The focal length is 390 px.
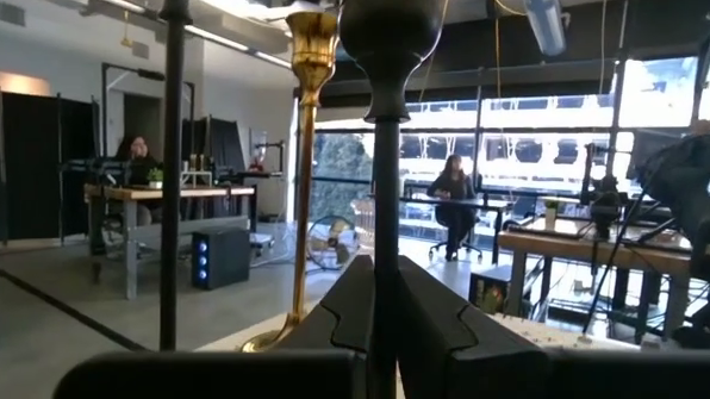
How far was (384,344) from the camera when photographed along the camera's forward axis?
8.8 cm

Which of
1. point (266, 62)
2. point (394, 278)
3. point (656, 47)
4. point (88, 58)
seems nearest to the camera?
point (394, 278)

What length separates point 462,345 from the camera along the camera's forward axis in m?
0.059

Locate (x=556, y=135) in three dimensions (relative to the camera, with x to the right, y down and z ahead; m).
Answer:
(2.093, -0.665, 4.035)

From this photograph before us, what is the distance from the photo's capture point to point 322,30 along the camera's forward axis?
20.0 centimetres

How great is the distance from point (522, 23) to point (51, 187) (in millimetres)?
5076

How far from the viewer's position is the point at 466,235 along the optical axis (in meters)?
4.112

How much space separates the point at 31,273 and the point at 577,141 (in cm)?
523.5

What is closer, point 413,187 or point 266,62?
point 413,187

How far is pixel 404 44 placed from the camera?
91 mm

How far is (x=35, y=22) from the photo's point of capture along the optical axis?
3601 mm

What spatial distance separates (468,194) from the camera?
415.2 centimetres

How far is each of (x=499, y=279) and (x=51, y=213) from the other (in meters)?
4.075

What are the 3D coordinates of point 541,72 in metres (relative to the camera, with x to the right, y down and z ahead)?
(1.957, -1.337, 4.096)

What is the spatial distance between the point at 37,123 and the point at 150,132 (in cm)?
99.7

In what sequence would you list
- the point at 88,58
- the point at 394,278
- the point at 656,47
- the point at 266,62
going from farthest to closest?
the point at 266,62
the point at 88,58
the point at 656,47
the point at 394,278

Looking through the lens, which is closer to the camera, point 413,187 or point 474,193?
point 474,193

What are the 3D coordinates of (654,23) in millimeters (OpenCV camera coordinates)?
(2691, -1582, 3521)

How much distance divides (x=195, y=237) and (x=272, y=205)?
6.439 feet

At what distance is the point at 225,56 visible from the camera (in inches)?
196.52

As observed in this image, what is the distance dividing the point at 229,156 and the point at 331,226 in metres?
1.406

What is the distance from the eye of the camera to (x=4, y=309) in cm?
248.6
